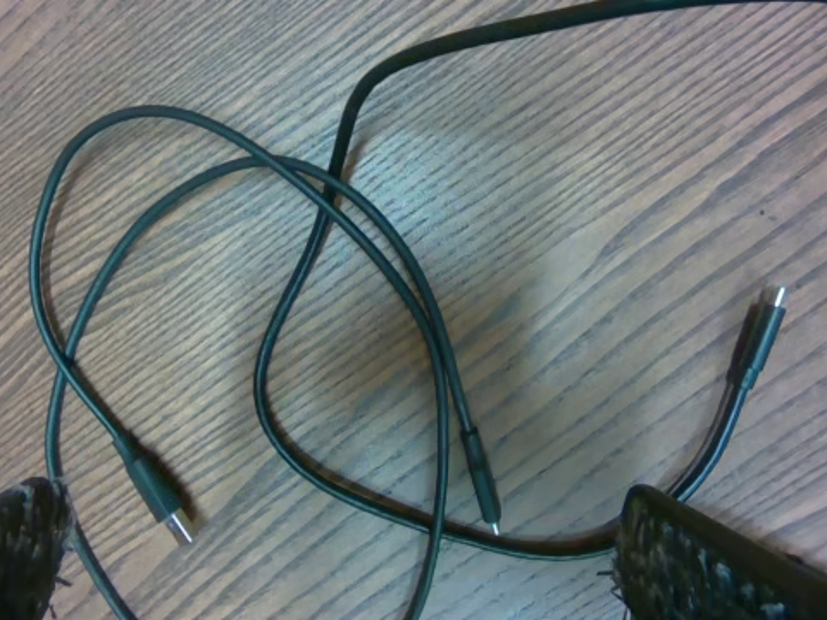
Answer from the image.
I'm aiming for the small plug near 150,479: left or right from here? left
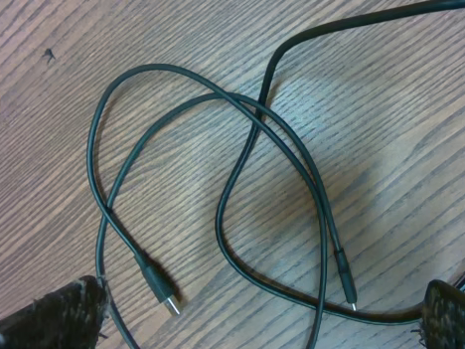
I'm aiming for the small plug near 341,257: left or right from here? right
